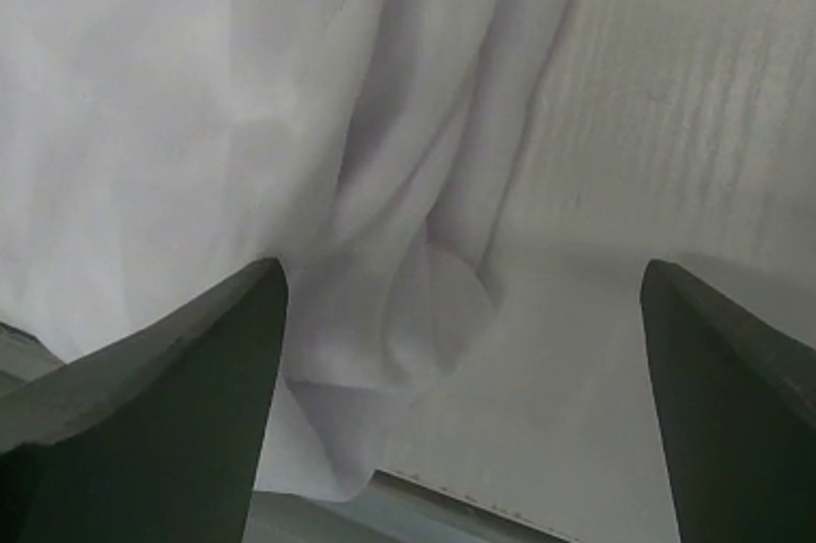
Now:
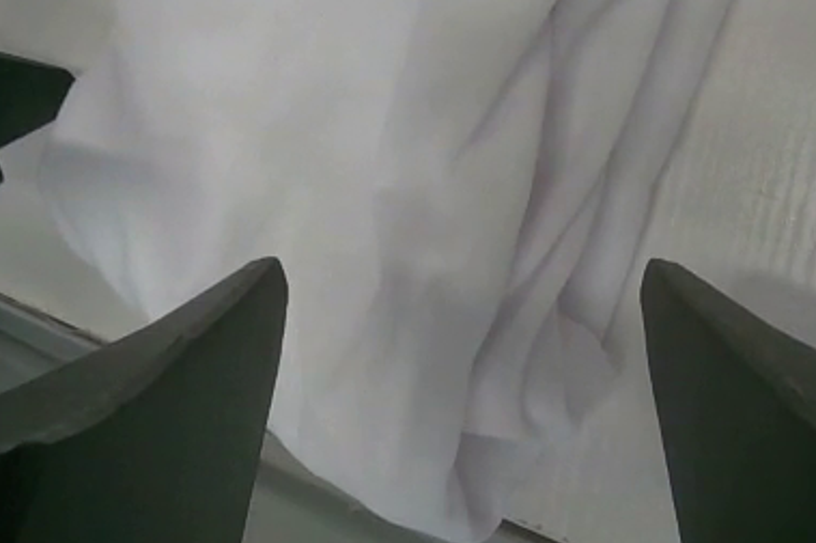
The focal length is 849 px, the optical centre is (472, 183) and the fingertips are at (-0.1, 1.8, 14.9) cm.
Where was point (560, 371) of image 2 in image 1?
[429, 308]
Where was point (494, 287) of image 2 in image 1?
[350, 216]
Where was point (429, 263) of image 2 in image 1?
[277, 193]
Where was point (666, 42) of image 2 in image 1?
out of view
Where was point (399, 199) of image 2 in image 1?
[240, 118]
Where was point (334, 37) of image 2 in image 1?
out of view
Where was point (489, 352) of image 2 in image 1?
[348, 291]
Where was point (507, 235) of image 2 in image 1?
[362, 153]
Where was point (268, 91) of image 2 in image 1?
out of view
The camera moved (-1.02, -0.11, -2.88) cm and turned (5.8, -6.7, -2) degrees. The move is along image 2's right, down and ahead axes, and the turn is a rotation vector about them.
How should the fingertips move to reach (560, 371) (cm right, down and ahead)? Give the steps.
In image 1: (429, 308)
Lens distortion: small
With the camera's turn undone = (429, 308) rotated by (-5.8, 6.7, 2) degrees = (523, 398)
Parallax in x = 523 - 560 = -37 px
Pixels from centre = 523 - 472 = 51 px
Depth = (focal length * move right - pixels from centre * move ahead) / parallax = (849 * (-1.02) - 51 * (-2.88)) / (-37) = (-865.98 - (-146.88)) / (-37) = -719.1 / (-37) = 19.4 cm
Right of the camera = (x - centre x) * depth / focal length = (560 - 472) * 19.4 / 849 = 2.0 cm
Down from the camera = (y - centre y) * depth / focal length = (371 - 183) * 19.4 / 849 = 4.3 cm
Offset = (right, down, depth) - fingertips = (2.0, 4.3, 19.4) - (-0.1, 1.8, 14.9) = (2.1, 2.5, 4.5) cm
Would the fingertips close on that exact spot? no
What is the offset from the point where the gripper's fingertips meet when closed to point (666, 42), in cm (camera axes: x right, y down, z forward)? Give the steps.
In image 1: out of view, so can't triangulate
Estimated depth ≈ 20.8 cm
Right of the camera = (x - centre x) * depth / focal length = (666 - 472) * 20.8 / 849 = 4.8 cm
Down from the camera = (y - centre y) * depth / focal length = (42 - 183) * 20.8 / 849 = -3.5 cm
Offset = (right, down, depth) - fingertips = (4.8, -3.5, 20.8) - (-0.1, 1.8, 14.9) = (4.9, -5.3, 5.9) cm
Would the fingertips close on that exact spot? no
